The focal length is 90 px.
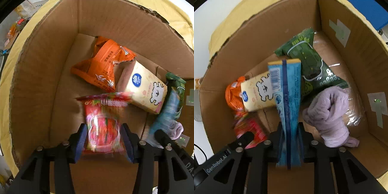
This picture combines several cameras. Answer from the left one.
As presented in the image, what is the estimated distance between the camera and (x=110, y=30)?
12.9cm

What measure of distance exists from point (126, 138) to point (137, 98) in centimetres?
7.0

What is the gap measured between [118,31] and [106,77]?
0.090 meters

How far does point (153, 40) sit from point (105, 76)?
0.111 meters

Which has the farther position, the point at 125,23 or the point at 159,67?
the point at 159,67

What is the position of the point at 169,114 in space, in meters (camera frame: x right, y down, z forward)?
(0.142, 0.033, 0.136)

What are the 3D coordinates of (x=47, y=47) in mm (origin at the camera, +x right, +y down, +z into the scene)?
(-57, -58, 84)

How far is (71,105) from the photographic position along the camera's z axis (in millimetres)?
160

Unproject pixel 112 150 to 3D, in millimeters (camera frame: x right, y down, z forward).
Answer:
(26, 91, 136)

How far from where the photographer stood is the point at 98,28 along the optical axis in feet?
0.433

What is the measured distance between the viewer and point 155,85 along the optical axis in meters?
0.134

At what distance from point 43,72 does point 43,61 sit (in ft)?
0.046

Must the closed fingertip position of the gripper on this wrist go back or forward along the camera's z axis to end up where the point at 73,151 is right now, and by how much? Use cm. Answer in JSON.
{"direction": "back", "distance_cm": 6.2}

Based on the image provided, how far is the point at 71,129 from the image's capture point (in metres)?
0.161

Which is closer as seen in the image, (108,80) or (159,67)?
(108,80)

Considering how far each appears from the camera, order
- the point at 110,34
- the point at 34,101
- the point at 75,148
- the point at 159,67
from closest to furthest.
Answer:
the point at 75,148, the point at 34,101, the point at 110,34, the point at 159,67

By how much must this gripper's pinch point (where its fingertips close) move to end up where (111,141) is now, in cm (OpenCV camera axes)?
(1.4, 3.2, 0.8)

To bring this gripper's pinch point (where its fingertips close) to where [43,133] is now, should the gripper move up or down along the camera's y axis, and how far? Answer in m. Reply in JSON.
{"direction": "down", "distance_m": 0.020}

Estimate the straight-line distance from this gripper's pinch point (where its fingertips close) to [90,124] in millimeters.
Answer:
20

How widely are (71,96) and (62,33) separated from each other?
0.348 feet

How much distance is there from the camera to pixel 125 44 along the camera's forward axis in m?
0.159

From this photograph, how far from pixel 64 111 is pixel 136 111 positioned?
14.2 centimetres

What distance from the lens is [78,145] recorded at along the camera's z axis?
2.99 inches

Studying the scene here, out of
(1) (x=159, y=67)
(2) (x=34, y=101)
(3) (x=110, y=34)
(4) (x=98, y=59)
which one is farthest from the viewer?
(1) (x=159, y=67)

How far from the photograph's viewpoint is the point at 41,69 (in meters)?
0.090

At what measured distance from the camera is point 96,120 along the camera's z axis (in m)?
0.135
